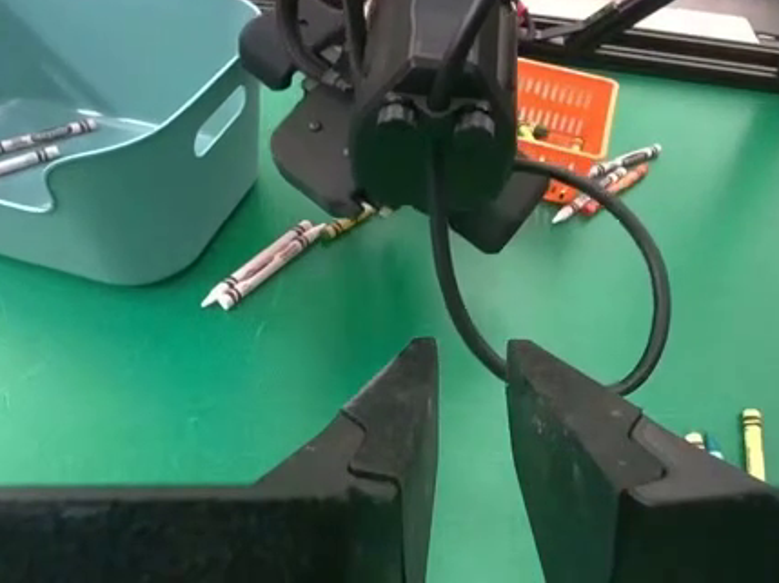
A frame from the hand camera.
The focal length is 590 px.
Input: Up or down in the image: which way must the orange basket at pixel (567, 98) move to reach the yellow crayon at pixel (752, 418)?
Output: down
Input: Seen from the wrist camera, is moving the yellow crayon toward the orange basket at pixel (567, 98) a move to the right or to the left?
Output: left
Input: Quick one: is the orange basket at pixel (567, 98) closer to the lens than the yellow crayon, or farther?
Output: farther
